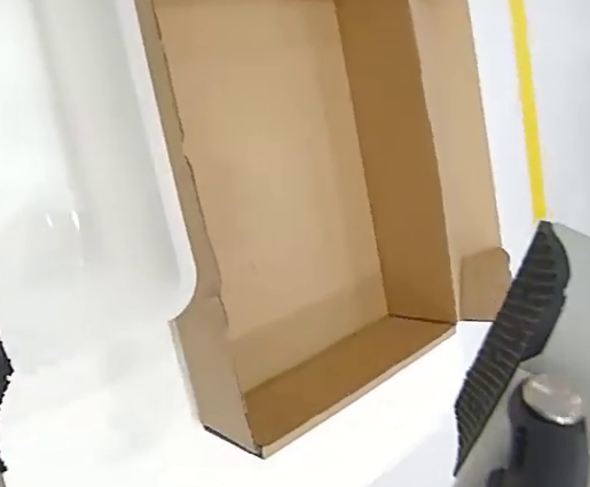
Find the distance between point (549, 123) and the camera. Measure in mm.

The depth is 2158 millimeters.

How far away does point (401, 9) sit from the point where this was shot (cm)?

About 41.2 centimeters.

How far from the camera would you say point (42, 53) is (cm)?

I'd estimate 30.0 centimeters.

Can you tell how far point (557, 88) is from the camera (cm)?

It's 218.6 centimeters away.

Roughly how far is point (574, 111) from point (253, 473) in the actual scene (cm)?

I'd say 231.8 centimeters.

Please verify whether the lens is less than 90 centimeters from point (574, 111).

No.

